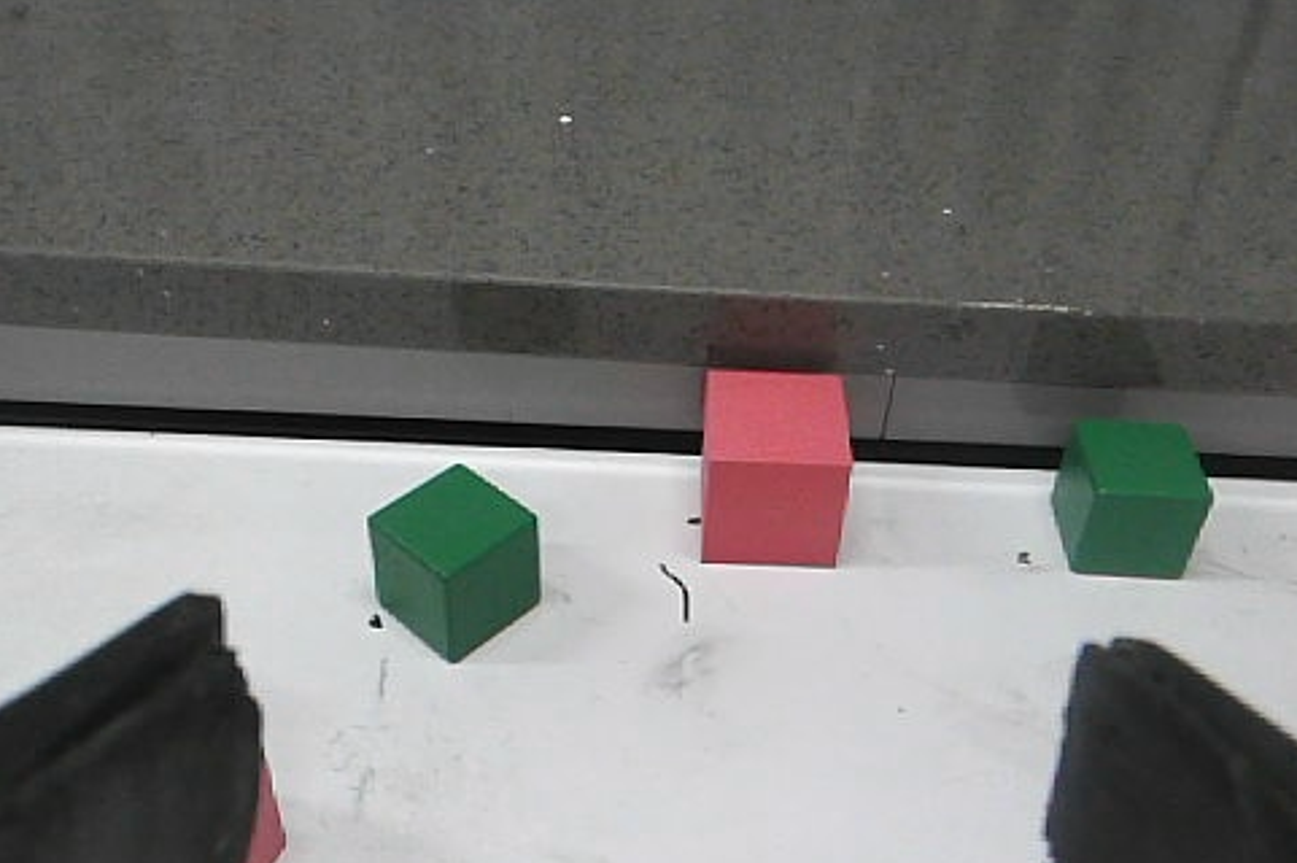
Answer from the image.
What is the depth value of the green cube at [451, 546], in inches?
It's roughly 19.9 in from the lens.
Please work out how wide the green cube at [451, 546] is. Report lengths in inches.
My estimate is 2.8 in.
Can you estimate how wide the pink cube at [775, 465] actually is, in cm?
The pink cube at [775, 465]: about 5.9 cm.
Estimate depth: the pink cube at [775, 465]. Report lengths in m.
It's roughly 0.533 m from the lens.
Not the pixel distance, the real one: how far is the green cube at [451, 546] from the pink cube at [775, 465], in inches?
Best guess: 5.2 in.
